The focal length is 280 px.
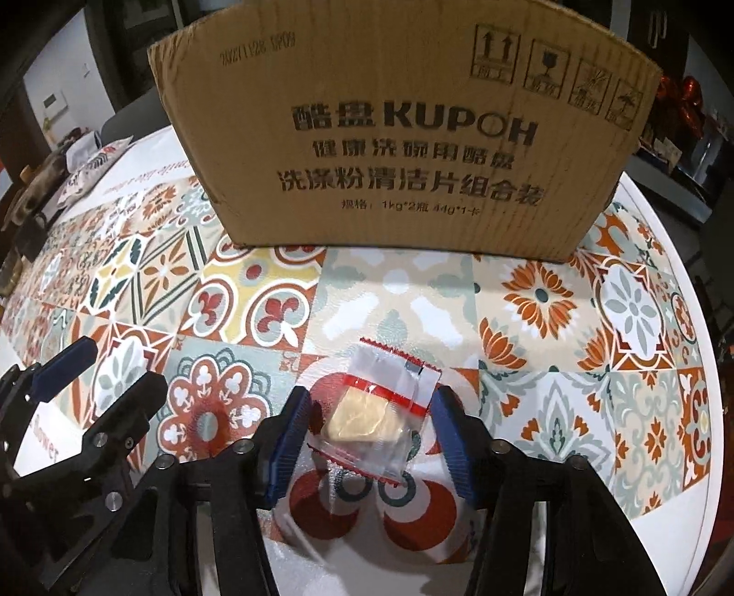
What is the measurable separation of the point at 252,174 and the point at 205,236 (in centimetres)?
10.4

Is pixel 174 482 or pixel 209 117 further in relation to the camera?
pixel 209 117

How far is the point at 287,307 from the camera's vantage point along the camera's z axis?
157mm

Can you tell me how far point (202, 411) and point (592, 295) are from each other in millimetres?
255

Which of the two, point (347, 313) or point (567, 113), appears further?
point (347, 313)

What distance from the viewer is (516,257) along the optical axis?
0.547ft

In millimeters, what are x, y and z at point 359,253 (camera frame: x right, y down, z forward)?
(-7, -39, 173)

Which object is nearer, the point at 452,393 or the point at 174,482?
the point at 174,482

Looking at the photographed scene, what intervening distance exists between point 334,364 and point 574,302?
0.15m

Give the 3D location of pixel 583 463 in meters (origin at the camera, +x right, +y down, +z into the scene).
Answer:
(0.067, 0.046, 0.061)

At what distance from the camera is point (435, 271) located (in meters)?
0.16

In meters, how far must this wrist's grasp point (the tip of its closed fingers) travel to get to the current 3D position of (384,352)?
0.02

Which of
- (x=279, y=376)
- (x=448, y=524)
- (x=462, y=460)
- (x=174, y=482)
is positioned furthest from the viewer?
(x=279, y=376)

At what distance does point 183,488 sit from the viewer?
6.0 centimetres

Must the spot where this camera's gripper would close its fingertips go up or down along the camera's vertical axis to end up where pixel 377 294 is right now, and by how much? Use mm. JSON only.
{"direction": "up", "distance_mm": 48}

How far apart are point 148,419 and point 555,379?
0.20 metres

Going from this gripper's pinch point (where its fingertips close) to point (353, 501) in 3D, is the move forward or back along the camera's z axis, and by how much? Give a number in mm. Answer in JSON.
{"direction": "back", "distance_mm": 22}

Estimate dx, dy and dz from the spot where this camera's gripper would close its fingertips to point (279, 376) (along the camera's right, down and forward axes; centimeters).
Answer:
(-4.8, -0.5, 0.9)

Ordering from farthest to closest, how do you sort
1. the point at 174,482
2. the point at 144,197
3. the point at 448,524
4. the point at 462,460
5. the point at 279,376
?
the point at 144,197 > the point at 279,376 > the point at 448,524 > the point at 462,460 > the point at 174,482

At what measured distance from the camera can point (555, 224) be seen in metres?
0.13

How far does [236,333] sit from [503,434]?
153 mm

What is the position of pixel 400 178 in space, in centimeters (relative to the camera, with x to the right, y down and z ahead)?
(1.4, -6.5, 12.2)

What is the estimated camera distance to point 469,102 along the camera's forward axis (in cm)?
8.2

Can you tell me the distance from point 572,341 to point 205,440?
214 mm

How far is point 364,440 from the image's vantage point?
0.371 ft

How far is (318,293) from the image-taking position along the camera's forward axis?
0.527 ft

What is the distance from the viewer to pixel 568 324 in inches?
5.61
